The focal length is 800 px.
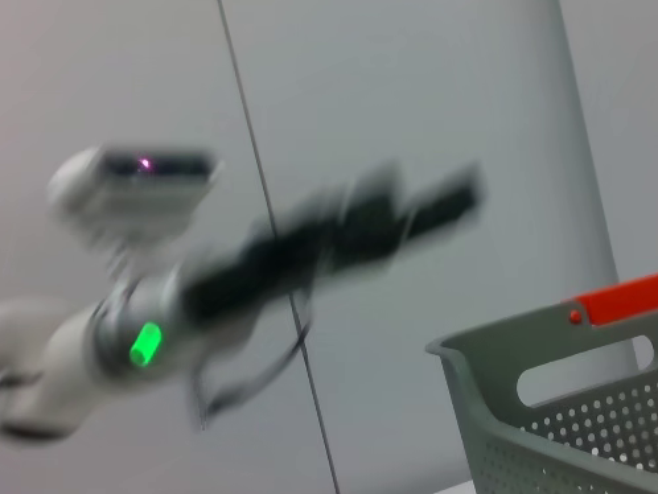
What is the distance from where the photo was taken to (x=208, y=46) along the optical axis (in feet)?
2.603

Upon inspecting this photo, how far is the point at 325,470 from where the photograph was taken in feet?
2.683

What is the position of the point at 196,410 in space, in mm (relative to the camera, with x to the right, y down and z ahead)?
(-129, 159, 788)

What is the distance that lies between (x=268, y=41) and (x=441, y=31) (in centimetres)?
18.6

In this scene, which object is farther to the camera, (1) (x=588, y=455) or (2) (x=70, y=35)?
(2) (x=70, y=35)

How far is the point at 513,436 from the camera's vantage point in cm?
39.4

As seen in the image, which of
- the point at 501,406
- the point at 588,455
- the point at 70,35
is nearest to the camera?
the point at 588,455

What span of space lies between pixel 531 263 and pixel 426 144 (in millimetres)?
178

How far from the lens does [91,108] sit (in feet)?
2.521

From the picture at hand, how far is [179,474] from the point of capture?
0.782 metres

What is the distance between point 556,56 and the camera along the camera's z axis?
2.882 feet

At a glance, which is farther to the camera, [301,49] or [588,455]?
[301,49]

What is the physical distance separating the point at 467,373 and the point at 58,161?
1.563 ft

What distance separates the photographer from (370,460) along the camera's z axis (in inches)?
32.65

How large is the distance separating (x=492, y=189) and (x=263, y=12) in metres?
0.302

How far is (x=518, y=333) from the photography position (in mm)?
542

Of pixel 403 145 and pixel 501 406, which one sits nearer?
pixel 501 406

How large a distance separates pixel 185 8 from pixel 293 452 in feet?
1.477

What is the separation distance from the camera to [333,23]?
82.3 cm

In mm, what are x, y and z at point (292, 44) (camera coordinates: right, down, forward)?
(-36, -204, 813)

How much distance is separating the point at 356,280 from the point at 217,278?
0.374 m

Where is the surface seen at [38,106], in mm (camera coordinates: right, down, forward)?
(-265, -129, 758)

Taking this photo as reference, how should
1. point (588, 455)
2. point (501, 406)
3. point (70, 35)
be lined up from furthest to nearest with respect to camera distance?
point (70, 35) > point (501, 406) > point (588, 455)
